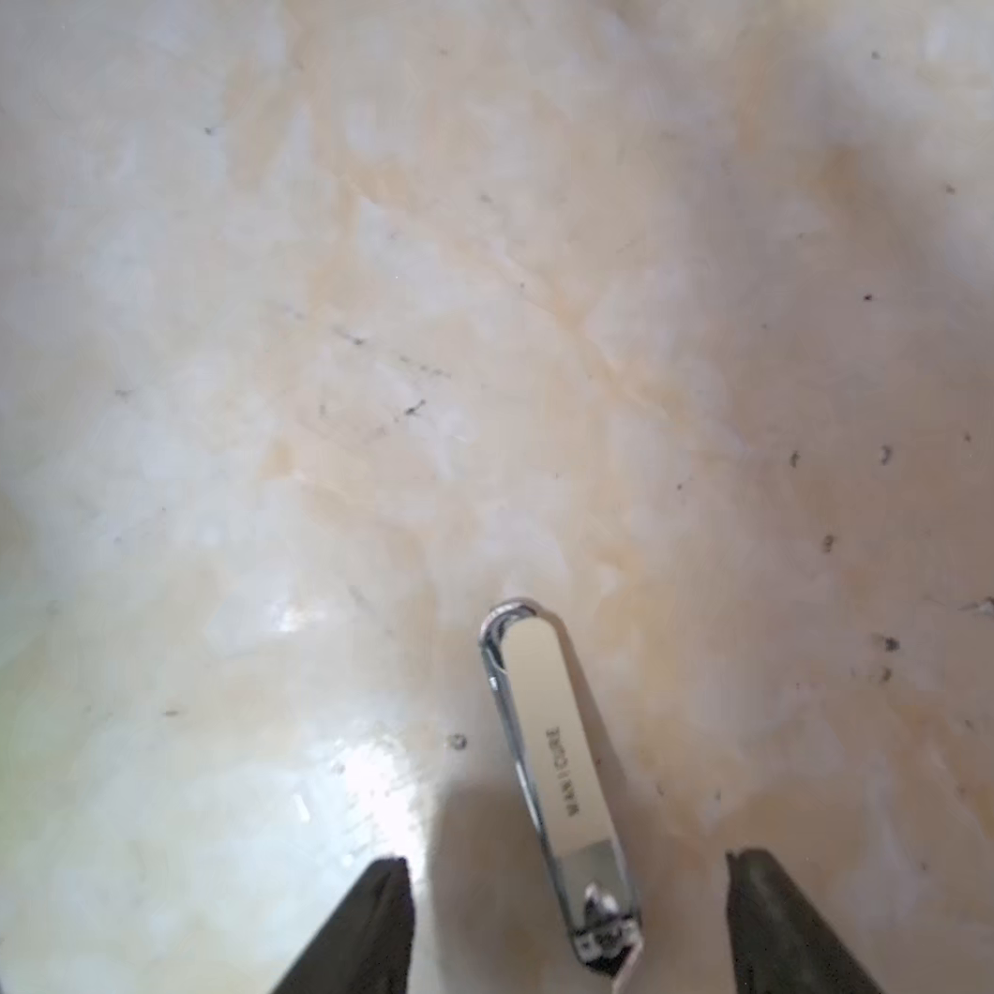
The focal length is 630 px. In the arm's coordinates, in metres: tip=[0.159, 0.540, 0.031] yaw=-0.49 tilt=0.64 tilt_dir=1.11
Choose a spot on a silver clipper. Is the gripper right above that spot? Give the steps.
Silver clipper: pixel (558, 778)
Spot straight below the gripper: (561, 885)
Gap right in the picture ≈ -0.001 m
Gap up in the picture ≈ 0.017 m
Picture right, in the arm's axes = (cos(yaw), sin(yaw)) = (cos(-0.49), sin(-0.49)) = (0.882, -0.471)
Picture up, in the arm's axes = (-sin(yaw), cos(yaw)) = (0.471, 0.882)
Move = gap right * picture right + gap up * picture up = -0.001 * (0.882, -0.471) + 0.017 * (0.471, 0.882) = (0.007, 0.015) m
Goal = tip + move = (0.159, 0.540) + (0.007, 0.015) = (0.166, 0.555) m
Length of the move = sqrt(0.007^2 + 0.015^2) = 0.017 m
Lined up (within 0.02 m)? 0.017 < 0.02, so yes
